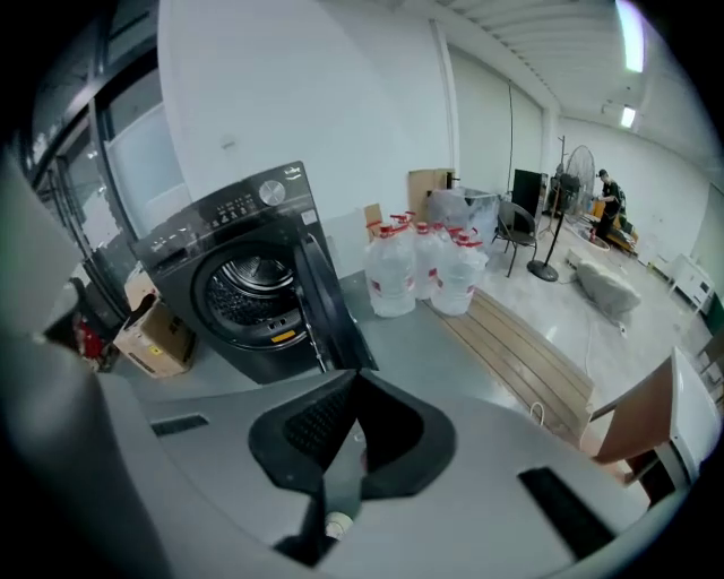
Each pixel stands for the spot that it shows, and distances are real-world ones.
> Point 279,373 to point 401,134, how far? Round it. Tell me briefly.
They're about 193 centimetres apart.
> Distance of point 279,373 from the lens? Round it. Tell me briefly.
Its depth is about 78 centimetres.
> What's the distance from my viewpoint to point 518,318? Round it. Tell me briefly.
Maybe 94 centimetres.
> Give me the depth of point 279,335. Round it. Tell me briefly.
Depth: 68 centimetres.
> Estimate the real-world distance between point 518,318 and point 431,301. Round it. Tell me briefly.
Around 66 centimetres.
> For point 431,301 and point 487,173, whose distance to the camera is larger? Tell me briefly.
Point 487,173 is farther.
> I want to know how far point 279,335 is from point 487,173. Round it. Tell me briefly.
It's about 294 centimetres.
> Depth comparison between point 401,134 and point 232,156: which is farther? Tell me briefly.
Probably point 401,134.
